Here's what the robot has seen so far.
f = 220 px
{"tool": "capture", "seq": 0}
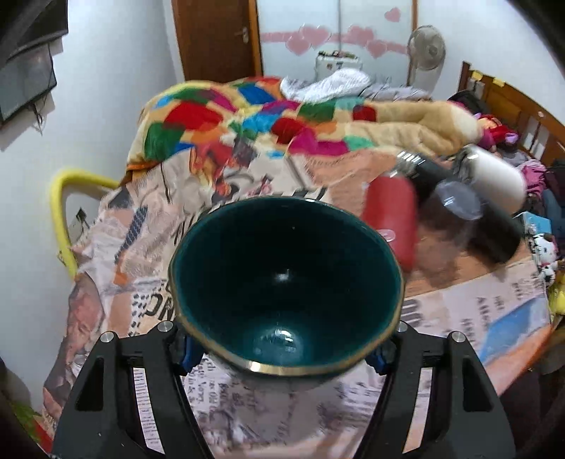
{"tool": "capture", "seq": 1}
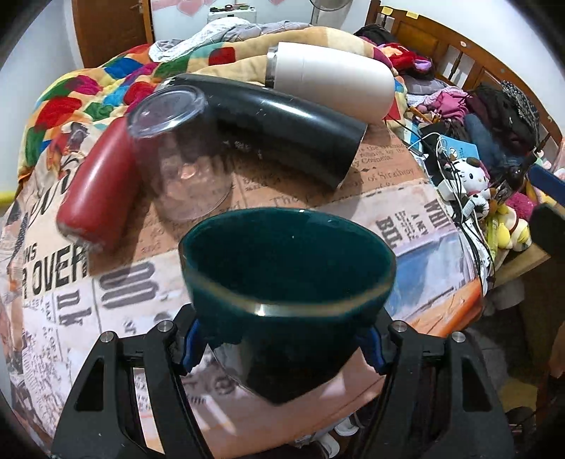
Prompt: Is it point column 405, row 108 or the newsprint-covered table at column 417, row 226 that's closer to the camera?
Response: newsprint-covered table at column 417, row 226

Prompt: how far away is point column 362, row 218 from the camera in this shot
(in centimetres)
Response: 17.6

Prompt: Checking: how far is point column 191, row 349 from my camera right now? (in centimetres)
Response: 6.7

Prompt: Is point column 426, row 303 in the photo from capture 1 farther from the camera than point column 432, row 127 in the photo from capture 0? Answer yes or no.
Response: No.

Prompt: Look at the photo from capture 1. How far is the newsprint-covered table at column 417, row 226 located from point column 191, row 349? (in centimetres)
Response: 20.2

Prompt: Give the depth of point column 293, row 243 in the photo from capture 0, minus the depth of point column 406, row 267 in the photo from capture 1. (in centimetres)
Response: -5.3

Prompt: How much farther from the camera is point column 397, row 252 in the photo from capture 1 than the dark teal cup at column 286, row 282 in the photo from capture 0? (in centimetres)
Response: 4.5

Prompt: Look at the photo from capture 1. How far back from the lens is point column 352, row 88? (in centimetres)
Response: 17.7

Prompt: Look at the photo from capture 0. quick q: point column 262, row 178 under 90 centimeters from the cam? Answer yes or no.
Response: Yes.

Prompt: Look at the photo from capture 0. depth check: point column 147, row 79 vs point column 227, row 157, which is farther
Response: point column 147, row 79

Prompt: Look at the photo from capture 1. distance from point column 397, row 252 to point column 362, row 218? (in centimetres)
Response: 4.2

